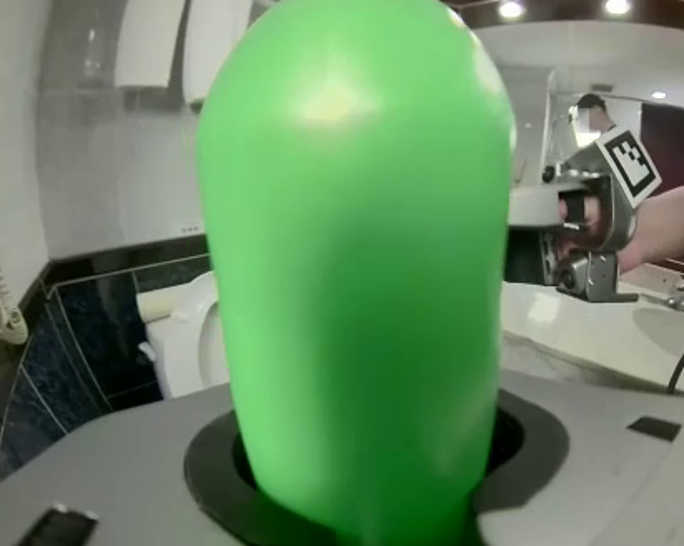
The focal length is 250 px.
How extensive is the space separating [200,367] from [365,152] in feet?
2.282

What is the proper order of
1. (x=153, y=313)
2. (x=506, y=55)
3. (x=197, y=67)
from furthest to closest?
(x=506, y=55), (x=153, y=313), (x=197, y=67)

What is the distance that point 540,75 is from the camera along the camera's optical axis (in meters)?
1.390

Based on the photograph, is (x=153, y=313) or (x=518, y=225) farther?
(x=153, y=313)

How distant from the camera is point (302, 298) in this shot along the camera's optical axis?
0.157ft

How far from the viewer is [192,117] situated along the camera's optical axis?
1.868ft

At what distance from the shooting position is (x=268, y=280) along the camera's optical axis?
0.050 meters

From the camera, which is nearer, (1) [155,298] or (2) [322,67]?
(2) [322,67]

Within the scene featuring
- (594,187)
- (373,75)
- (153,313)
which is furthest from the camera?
(153,313)

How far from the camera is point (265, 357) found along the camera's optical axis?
0.178 ft

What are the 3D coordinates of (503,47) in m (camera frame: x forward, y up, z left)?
(1.245, 1.793, -1.281)

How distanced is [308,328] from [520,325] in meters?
0.619

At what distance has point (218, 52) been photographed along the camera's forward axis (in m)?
0.455

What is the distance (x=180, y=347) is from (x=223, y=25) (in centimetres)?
80.1

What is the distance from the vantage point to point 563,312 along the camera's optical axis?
20.38 inches

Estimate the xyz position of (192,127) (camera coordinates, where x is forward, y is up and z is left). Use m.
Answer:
(0.581, 0.387, 0.434)

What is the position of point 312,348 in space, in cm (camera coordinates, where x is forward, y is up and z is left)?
(5.0, -1.5, 0.6)

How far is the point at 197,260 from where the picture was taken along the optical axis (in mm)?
741

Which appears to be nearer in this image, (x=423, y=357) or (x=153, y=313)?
(x=423, y=357)

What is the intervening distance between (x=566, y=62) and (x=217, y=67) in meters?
2.613

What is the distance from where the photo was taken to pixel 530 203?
141mm

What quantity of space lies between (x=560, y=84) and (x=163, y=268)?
3.190 m

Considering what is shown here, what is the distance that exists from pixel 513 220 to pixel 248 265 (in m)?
0.173
